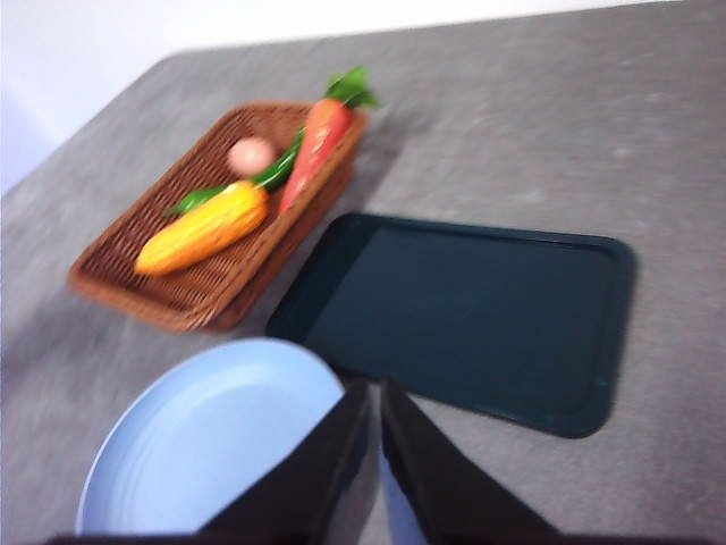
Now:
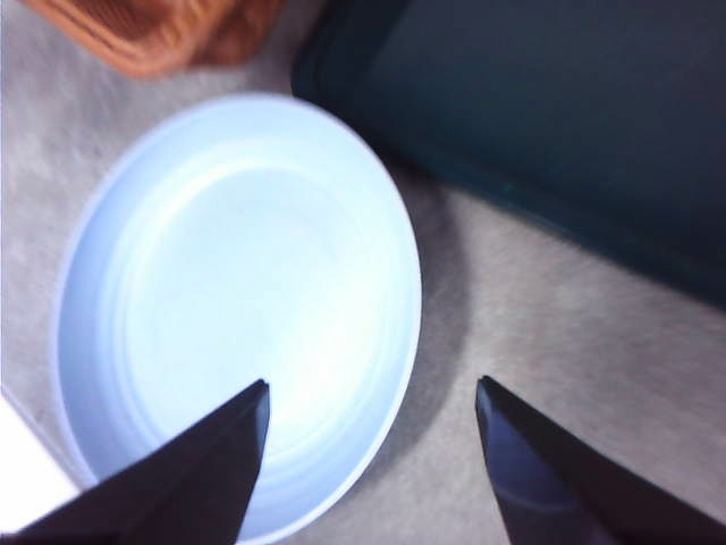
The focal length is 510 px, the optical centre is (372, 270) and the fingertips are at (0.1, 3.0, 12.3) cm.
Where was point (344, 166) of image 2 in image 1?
[303, 369]
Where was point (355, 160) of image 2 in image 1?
[307, 367]
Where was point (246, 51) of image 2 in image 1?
[235, 322]
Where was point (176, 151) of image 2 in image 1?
[188, 377]
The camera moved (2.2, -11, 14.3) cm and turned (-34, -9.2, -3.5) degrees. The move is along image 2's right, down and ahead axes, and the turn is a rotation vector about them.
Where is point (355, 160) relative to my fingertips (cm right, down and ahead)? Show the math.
Match in image 1: (307, 367)
Lens distortion: small
Without the rotation = (307, 367) rotated by (34, 9.2, 3.5) degrees = (394, 49)
Parallax in y = 49 − 160 = -111 px
Pixels from centre = 49 − 270 = -221 px
Depth = (focal length × move down − pixels from centre × move ahead) ÷ parallax = (510 × (-11) − (-221) × 14.3) ÷ (-111) = (-5610 − (-3160.3)) ÷ (-111) = -2449.7 ÷ (-111) = 22.1 cm
Right of the camera = (x − centre x) × depth ÷ focal length = (355 − 372) × 22.1 ÷ 510 = -0.7 cm
Down from the camera = (y − centre y) × depth ÷ focal length = (160 − 270) × 22.1 ÷ 510 = -4.8 cm
Offset = (right, down, depth) − fingertips = (-0.7, -4.8, 22.1) − (0.1, 3.0, 12.3) = (-0.8, -7.8, 9.8) cm
Between the fingers? no
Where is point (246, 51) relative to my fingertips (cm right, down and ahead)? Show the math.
Match in image 1: (235, 322)
Lens distortion: small
Without the rotation = (235, 322) rotated by (34, 9.2, 3.5) degrees = (317, -7)
Parallax in x = 317 − 246 = 71 px
Pixels from centre = 317 − 372 = -55 px
Depth = (focal length × move right − pixels from centre × move ahead) ÷ parallax = (510 × 2.2 − (-55) × 14.3) ÷ 71 = (1122 − (-786.5)) ÷ 71 = 1908.5 ÷ 71 = 26.9 cm
Right of the camera = (x − centre x) × depth ÷ focal length = (246 − 372) × 26.9 ÷ 510 = -6.6 cm
Down from the camera = (y − centre y) × depth ÷ focal length = (51 − 270) × 26.9 ÷ 510 = -11.6 cm
Offset = (right, down, depth) − fingertips = (-6.6, -11.6, 26.9) − (0.1, 3.0, 12.3) = (-6.7, -14.6, 14.6) cm
Between the fingers? no
